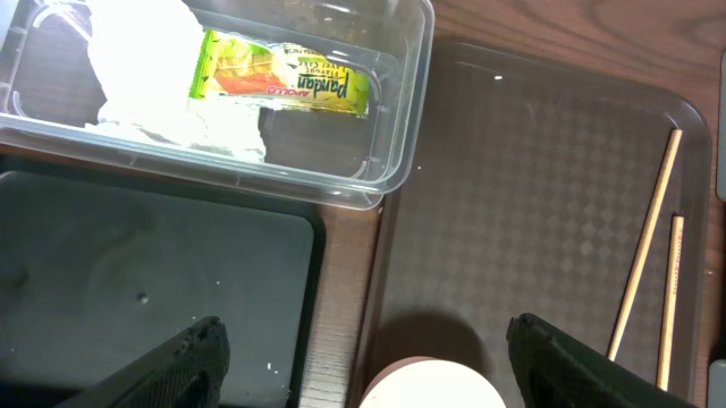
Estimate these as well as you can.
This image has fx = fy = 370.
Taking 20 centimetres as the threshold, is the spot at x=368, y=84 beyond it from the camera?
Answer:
yes
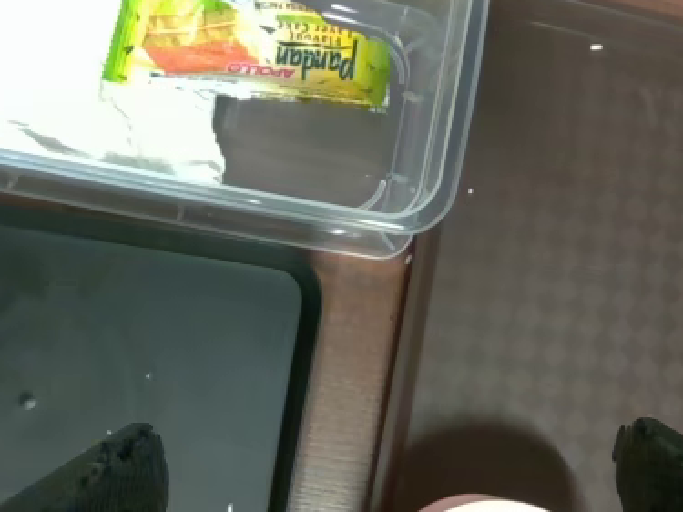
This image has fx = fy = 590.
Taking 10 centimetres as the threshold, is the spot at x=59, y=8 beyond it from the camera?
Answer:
yes
